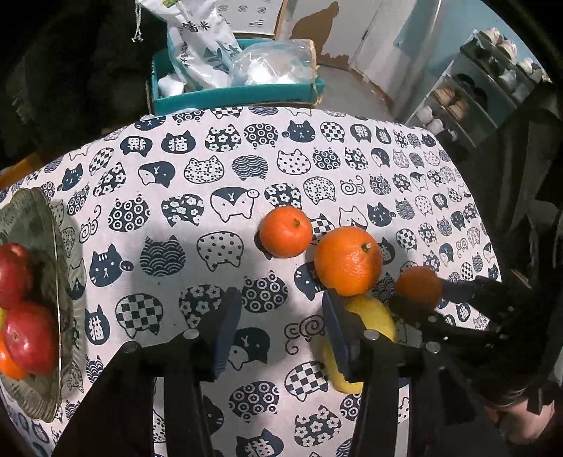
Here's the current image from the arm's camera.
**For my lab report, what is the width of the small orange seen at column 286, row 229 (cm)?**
4.3 cm

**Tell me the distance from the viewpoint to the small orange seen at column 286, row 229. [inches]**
Somewhere near 6.7 in.

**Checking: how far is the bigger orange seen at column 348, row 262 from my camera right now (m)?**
Close to 0.164 m.

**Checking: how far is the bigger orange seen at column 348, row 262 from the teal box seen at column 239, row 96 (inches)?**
Roughly 13.4 in in a straight line.

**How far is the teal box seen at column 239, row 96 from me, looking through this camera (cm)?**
It's 32.2 cm away.

